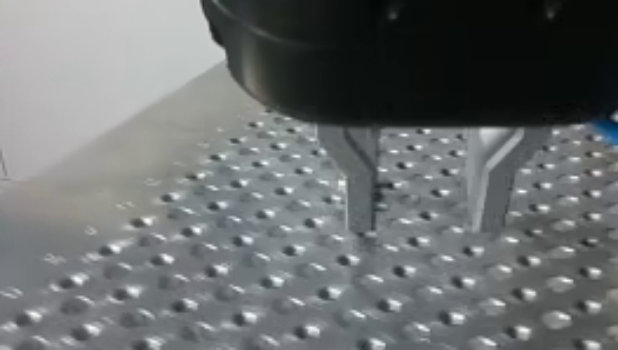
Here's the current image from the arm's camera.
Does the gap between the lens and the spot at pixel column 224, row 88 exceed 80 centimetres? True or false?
false
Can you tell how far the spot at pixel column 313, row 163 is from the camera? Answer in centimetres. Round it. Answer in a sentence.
The distance from the camera to the spot at pixel column 313, row 163 is 31 centimetres.
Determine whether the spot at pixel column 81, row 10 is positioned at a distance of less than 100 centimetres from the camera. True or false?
false
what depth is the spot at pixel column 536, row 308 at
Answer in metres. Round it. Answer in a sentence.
The spot at pixel column 536, row 308 sits 0.22 metres from the camera.
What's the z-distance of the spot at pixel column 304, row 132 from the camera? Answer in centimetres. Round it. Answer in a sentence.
From the viewpoint of this photo, the spot at pixel column 304, row 132 is 34 centimetres away.
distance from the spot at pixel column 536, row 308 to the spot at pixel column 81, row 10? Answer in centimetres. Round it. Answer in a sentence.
From the spot at pixel column 536, row 308 to the spot at pixel column 81, row 10 it is 136 centimetres.
